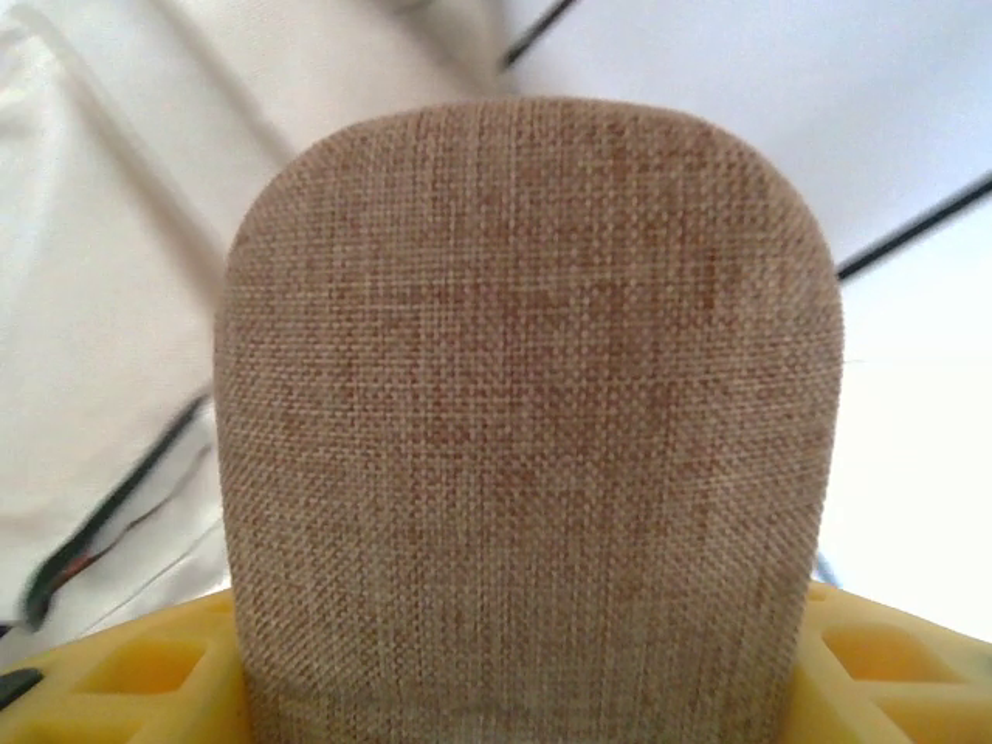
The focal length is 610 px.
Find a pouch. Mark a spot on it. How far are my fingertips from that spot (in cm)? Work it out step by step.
Where the fingertips would meet: pixel (509, 604), depth ≈ 9.3 cm
Pouch: pixel (527, 403), depth ≈ 5.2 cm
Forward = object depth − fingertip depth = 5.2 − 9.3 = -4.1 cm
Right of the fingertips ≈ 0.1 cm
Down from the fingertips ≈ -3.2 cm
Straight-line distance = √(forward² + right² + down²) = √((-4.1)² + 0.1² + (-3.2)²) = 5.2 cm
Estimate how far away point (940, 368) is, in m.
0.140
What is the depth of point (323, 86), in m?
0.173
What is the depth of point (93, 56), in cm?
19.0
